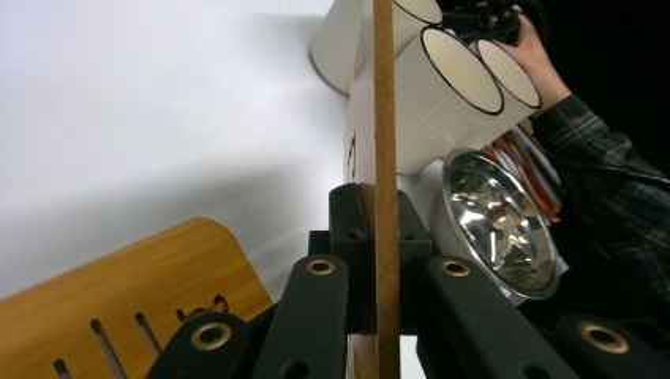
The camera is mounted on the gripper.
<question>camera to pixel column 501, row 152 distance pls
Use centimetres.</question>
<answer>approx. 43.4 centimetres</answer>
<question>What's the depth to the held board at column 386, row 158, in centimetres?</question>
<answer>approx. 7.7 centimetres</answer>
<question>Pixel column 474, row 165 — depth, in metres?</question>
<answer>approx. 0.318 metres</answer>
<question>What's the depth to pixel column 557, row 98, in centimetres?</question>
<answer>approx. 40.8 centimetres</answer>
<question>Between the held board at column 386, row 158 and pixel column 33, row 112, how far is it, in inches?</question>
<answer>approx. 7.9 inches</answer>
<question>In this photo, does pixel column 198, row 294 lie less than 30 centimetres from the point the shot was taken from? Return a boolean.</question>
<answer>true</answer>
